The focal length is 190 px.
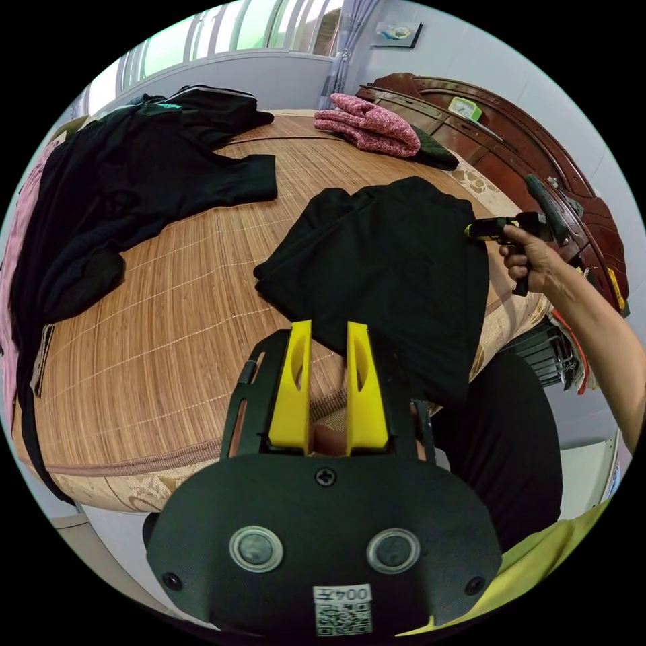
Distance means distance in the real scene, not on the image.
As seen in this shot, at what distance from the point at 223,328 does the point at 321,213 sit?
20.8 centimetres

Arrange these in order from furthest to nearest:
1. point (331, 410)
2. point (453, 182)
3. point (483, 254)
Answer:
point (453, 182)
point (483, 254)
point (331, 410)

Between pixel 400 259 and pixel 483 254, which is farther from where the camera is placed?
pixel 483 254

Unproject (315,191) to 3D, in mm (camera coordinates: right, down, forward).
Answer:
(-18, -276, 324)

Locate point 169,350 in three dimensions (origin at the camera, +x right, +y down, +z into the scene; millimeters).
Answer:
(-171, 24, 168)

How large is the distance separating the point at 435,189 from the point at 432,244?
0.30 m

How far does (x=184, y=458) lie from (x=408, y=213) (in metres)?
0.48

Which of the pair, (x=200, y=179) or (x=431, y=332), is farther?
(x=200, y=179)

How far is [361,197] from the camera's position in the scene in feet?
0.97

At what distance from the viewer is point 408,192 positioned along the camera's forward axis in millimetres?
346

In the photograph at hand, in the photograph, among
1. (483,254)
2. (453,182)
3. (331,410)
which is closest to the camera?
(331,410)

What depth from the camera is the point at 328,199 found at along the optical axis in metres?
0.27

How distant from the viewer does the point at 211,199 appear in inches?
10.05

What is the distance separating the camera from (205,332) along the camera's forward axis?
0.18 meters

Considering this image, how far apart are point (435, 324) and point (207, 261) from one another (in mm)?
311

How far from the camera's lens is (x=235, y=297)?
8.09 inches

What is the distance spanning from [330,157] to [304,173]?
168 millimetres

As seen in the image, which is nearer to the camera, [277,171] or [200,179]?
[200,179]

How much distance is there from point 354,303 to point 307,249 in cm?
8.5

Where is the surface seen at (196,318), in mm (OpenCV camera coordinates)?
(-146, -12, 189)

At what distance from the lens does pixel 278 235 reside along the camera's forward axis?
0.26 meters

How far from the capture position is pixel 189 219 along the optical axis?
0.25 meters

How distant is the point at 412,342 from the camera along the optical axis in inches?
7.98
